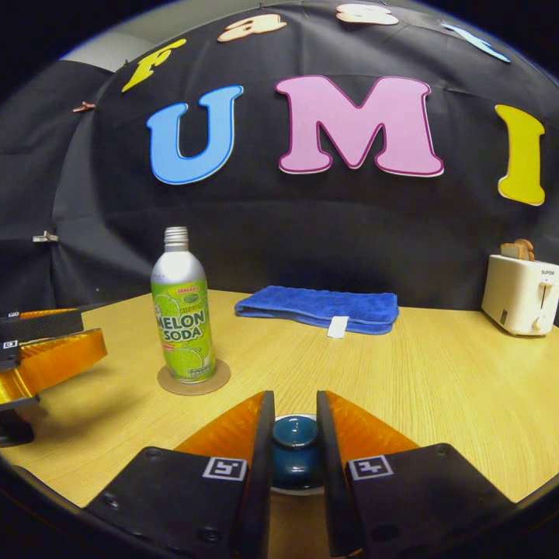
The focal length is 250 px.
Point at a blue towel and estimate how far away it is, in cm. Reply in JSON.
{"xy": [317, 307], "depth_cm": 57.0}
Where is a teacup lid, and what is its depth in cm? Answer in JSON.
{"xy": [293, 440], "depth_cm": 9.7}
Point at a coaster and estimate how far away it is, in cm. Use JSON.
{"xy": [195, 388], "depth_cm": 25.7}
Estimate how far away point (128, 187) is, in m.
0.656
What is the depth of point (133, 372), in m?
0.276
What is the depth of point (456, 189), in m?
0.450
